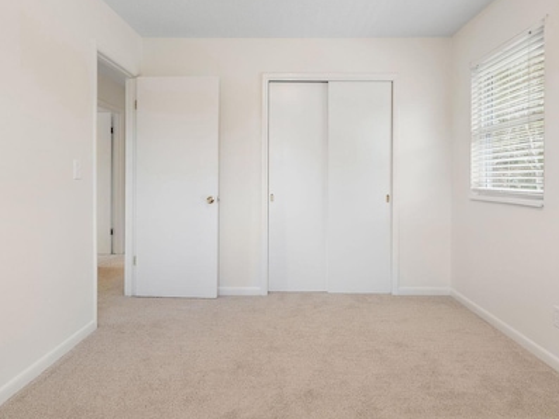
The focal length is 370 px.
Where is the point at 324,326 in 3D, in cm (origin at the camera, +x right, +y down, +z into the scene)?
(34, 85, 278)

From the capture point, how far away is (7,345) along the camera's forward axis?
1.90m

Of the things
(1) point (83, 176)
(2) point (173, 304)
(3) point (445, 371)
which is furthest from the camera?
(2) point (173, 304)

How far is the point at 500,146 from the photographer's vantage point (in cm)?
266

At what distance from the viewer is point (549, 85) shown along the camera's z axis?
207 centimetres

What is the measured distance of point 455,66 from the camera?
3.28m

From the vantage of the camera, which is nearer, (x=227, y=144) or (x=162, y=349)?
(x=162, y=349)

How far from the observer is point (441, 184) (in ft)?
11.3

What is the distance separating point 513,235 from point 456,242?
89 centimetres

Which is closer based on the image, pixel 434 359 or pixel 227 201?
pixel 434 359

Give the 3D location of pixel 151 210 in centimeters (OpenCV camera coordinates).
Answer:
(-116, -1, 340)

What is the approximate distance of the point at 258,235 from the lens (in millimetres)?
3536

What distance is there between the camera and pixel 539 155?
2.23 metres

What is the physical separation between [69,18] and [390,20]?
237 cm

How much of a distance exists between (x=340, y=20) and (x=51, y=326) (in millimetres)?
2967

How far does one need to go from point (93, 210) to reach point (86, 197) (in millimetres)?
126

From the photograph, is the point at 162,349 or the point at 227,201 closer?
the point at 162,349

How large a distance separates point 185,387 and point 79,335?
100 cm

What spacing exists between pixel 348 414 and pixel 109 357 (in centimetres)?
145

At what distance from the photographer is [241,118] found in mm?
3448

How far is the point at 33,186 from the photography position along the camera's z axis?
202cm

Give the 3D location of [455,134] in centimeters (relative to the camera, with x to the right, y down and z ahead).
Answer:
(162, -70, 332)

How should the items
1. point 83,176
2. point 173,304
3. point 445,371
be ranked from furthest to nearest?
point 173,304 → point 83,176 → point 445,371
